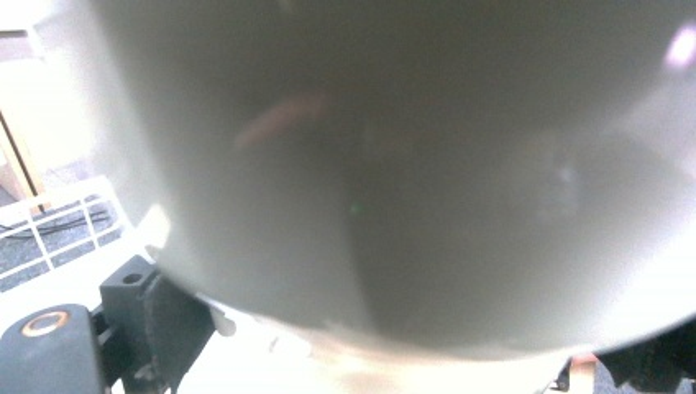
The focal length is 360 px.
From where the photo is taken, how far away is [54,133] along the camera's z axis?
134.4 centimetres

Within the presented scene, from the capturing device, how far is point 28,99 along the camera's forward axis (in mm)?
1225

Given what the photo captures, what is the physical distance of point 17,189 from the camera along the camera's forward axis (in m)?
1.376
